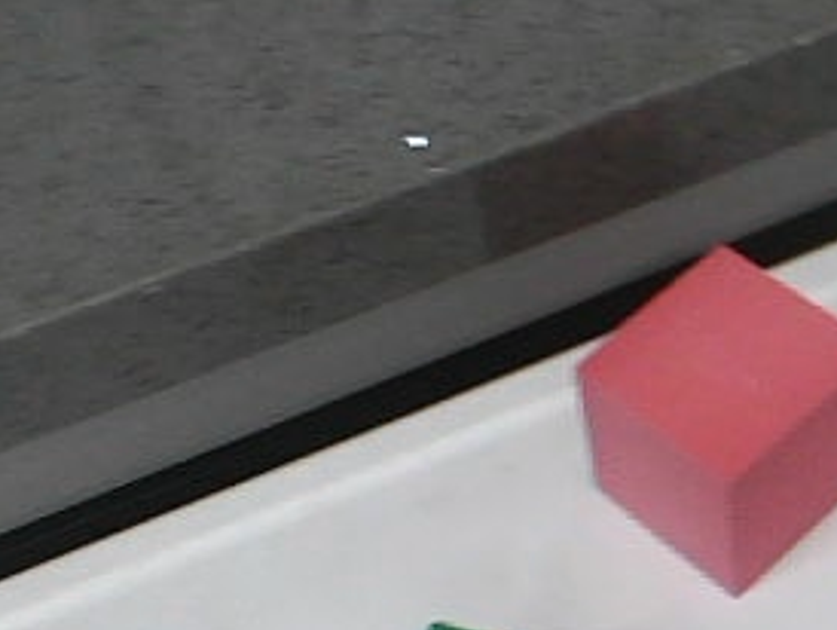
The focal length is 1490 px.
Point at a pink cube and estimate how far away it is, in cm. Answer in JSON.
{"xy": [731, 399], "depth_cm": 40.0}
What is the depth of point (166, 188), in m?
0.419
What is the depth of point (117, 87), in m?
0.448
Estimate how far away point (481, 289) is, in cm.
46.7
